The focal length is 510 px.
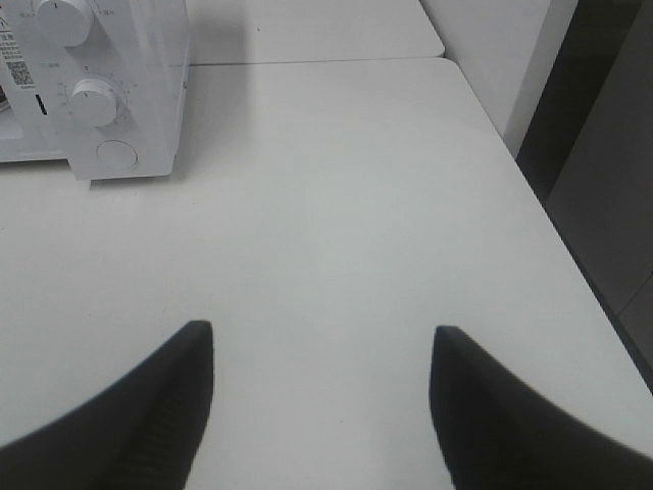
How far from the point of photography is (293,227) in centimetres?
47.7

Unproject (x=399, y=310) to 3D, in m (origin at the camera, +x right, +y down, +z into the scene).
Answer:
(0.059, 0.069, 0.415)

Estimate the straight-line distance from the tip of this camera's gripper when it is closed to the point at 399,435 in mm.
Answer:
257

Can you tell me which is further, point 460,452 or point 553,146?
point 553,146

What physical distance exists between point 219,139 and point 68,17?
0.697 ft

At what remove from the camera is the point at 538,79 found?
0.546 meters

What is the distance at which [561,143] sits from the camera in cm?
129.9

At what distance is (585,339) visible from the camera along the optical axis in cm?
39.9

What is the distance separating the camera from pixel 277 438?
1.135 ft

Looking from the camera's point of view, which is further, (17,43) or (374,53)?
(374,53)

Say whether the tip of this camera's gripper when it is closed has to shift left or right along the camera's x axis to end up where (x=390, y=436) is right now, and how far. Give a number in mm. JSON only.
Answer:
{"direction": "right", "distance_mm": 43}

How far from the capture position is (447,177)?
20.67 inches

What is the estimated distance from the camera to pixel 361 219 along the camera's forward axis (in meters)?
0.483

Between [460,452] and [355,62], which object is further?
[355,62]

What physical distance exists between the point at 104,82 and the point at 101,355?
0.725 ft

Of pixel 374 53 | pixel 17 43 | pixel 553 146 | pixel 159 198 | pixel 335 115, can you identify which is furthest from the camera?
pixel 553 146

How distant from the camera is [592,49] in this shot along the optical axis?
1181 mm

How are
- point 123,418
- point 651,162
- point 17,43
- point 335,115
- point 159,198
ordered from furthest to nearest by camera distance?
point 651,162
point 335,115
point 159,198
point 17,43
point 123,418

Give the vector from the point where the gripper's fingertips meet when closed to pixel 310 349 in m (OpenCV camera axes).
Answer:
(-0.012, 0.063, 0.270)

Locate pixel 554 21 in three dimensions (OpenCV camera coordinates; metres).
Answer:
(0.222, -0.199, 0.502)

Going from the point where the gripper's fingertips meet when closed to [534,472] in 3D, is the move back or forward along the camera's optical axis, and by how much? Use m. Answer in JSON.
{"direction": "back", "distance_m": 0.048}

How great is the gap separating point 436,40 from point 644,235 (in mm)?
629

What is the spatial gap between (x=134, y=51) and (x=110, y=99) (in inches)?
1.75

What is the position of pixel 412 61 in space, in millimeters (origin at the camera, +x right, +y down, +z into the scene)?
(114, -218, 680)

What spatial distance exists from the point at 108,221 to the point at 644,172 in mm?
977

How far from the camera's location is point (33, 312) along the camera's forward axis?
41.4 centimetres

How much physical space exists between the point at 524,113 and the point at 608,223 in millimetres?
675
